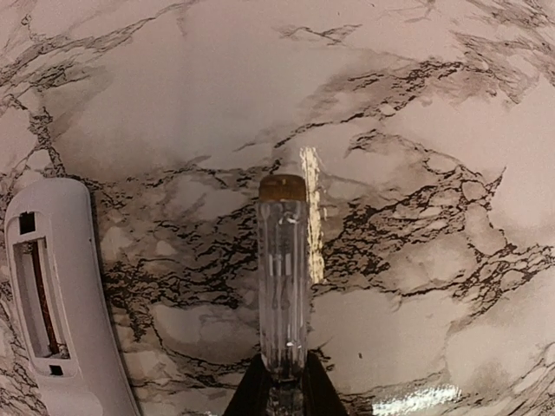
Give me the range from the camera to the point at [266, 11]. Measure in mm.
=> The z-distance from the camera to the point at [266, 11] is 109 mm.
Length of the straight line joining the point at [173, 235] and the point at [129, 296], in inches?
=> Between the point at [173, 235] and the point at [129, 296], the distance is 1.2 in.
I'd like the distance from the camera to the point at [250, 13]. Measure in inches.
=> The distance between the lens and the point at [250, 13] is 4.3 in.
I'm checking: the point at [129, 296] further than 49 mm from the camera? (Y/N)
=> Y.
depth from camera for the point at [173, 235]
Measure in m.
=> The distance between the lens and the point at [173, 235] is 0.101 m.
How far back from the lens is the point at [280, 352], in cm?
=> The camera sees the point at [280, 352] at a depth of 9.0 cm.
